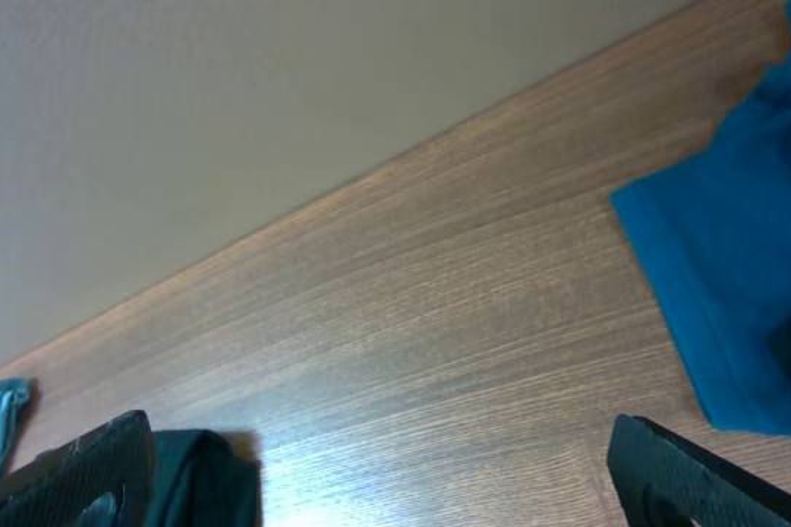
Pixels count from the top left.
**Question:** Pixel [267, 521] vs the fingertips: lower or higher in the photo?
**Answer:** Pixel [267, 521] is lower in the photo.

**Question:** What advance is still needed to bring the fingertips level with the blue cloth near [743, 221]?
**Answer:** The remaining forward travel before the fingers are even with the blue cloth near [743, 221] is 0.199m.

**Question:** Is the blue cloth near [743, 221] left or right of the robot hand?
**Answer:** Measured against the claw, the blue cloth near [743, 221] lies right.

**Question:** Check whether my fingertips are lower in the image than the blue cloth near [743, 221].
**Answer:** Yes.

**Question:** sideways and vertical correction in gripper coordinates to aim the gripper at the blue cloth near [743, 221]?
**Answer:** Aligning the claw with the blue cloth near [743, 221] in the tool frame takes 0.211m to the right and 0.025m down.

